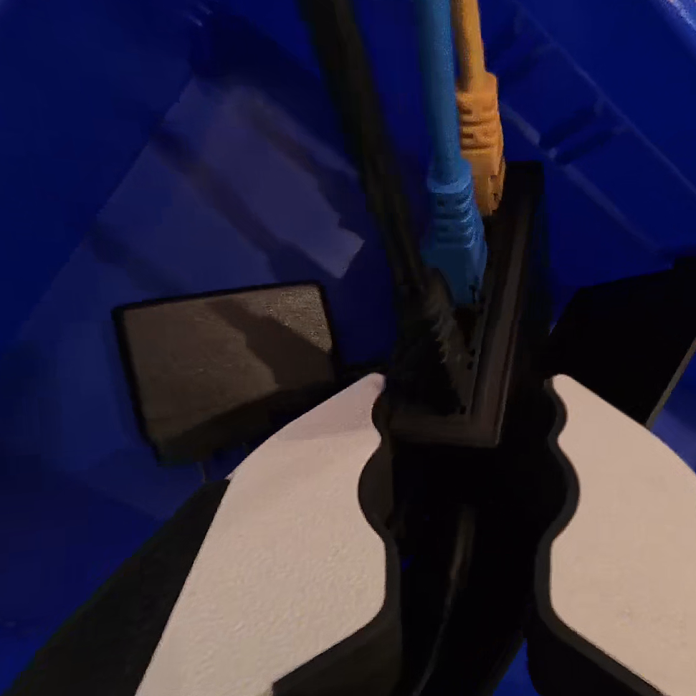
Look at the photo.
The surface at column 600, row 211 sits 0.148 metres from the camera.
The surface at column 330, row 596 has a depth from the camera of 0.073 metres.
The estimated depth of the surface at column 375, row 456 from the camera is 0.100 metres.
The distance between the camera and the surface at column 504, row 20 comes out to 0.119 metres.
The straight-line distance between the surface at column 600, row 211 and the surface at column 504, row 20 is 0.054 metres.
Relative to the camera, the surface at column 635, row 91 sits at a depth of 0.111 metres.
